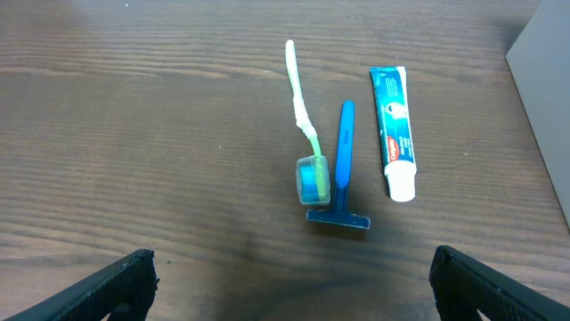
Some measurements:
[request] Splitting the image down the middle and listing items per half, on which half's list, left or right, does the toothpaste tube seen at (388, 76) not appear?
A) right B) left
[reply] B
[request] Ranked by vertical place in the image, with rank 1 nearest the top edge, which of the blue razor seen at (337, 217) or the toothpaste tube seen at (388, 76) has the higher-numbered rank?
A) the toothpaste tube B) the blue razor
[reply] B
